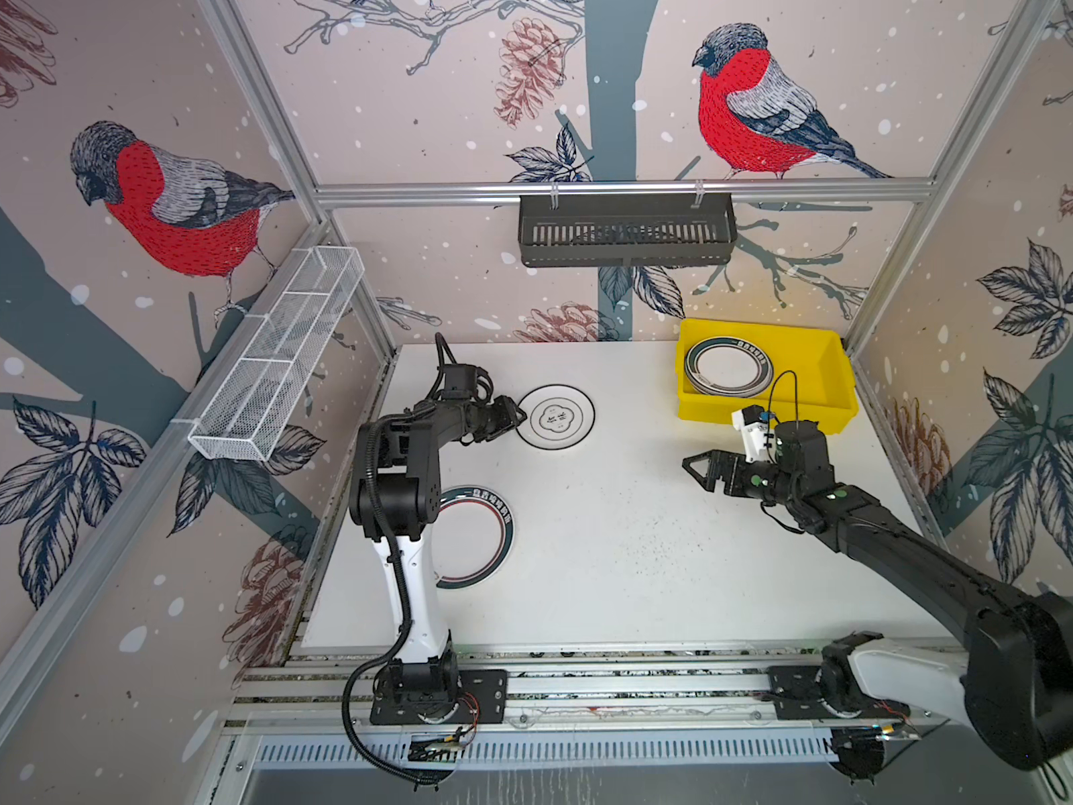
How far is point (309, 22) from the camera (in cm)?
77.4
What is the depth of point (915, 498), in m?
1.02
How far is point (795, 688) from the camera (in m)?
0.74
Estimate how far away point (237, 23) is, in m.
0.75
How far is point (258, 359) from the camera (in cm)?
77.0
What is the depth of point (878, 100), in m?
0.86
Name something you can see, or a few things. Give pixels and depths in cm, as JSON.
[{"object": "aluminium rail frame", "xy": [688, 688], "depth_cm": 76.5}, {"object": "white wire mesh shelf", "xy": [243, 419], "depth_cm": 71.2}, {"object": "black hanging wire basket", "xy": [572, 232], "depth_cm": 110.4}]
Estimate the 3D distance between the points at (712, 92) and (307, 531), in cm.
111.4
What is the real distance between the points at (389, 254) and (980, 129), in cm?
117.8
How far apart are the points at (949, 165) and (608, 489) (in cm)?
89.3
